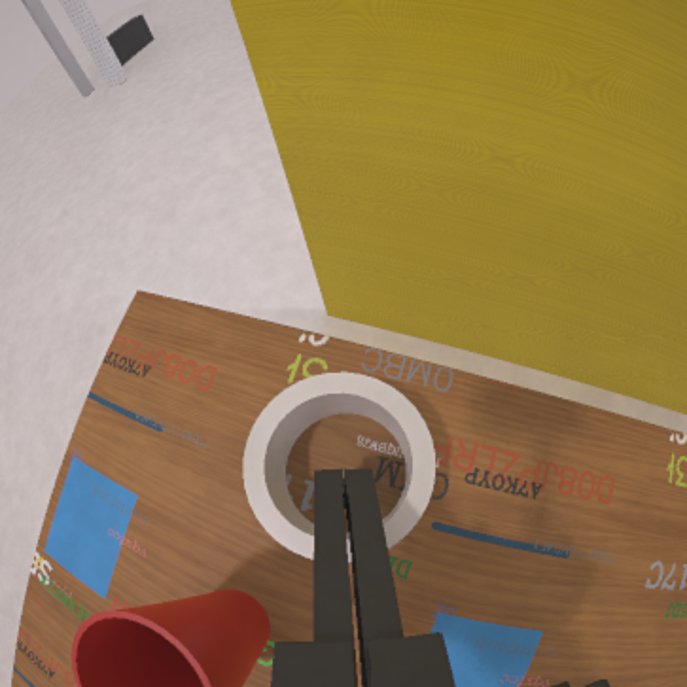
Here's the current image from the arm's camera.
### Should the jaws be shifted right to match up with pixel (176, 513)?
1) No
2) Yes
1) No

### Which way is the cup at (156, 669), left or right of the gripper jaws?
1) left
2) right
1) left

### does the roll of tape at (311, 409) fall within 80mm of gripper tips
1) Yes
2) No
1) Yes

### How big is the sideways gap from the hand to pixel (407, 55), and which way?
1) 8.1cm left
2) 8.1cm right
2) 8.1cm right

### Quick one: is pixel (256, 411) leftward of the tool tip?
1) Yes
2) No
1) Yes

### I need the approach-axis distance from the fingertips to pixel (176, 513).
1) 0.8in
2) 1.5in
2) 1.5in

